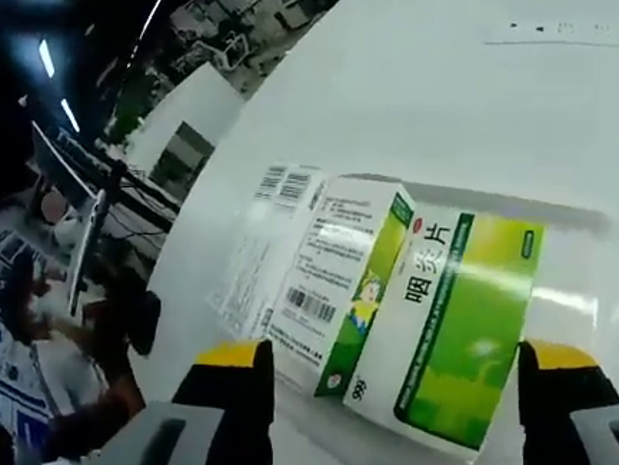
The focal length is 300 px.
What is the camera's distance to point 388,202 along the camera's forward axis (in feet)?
0.495

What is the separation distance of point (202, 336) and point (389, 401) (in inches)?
9.67

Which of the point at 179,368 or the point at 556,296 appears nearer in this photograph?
the point at 556,296

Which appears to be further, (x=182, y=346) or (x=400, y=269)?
(x=182, y=346)

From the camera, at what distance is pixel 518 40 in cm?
20.7

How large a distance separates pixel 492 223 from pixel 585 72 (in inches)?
7.38

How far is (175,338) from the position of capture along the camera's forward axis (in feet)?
1.161

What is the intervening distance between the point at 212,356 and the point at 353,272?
79 mm

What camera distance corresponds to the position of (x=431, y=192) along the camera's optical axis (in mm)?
206

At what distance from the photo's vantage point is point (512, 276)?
0.116m

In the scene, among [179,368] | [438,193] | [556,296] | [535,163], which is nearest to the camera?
[556,296]

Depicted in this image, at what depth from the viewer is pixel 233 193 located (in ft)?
1.308

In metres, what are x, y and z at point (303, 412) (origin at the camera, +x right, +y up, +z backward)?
(-0.012, -0.132, -0.195)

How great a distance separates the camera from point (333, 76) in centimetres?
38.7

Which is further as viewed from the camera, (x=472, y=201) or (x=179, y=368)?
(x=179, y=368)

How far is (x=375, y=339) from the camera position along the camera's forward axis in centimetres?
14.9

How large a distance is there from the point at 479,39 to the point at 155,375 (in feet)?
1.955

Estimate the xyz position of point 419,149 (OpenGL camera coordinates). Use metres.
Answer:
(0.089, 0.069, -0.230)

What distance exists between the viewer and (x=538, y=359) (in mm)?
70

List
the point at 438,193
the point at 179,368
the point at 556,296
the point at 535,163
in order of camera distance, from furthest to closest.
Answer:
the point at 179,368 > the point at 438,193 > the point at 535,163 > the point at 556,296

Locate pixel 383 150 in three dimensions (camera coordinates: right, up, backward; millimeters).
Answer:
(65, 73, -255)

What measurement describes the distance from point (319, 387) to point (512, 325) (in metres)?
0.096

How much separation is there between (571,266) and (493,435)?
106mm
